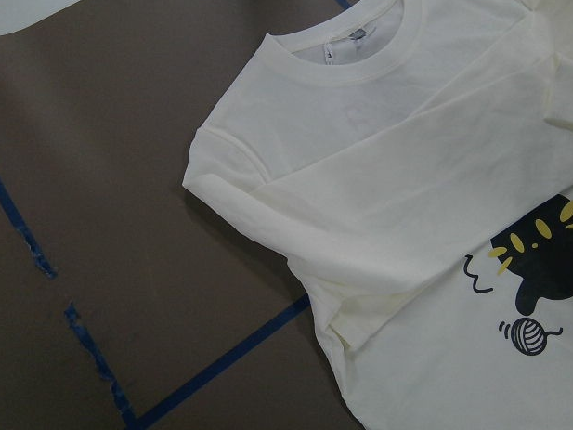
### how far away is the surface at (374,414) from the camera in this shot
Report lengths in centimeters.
34.3cm.

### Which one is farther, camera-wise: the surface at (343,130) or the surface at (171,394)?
The surface at (343,130).

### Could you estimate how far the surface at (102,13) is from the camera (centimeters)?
46.2cm.

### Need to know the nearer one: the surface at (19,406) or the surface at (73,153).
The surface at (19,406).

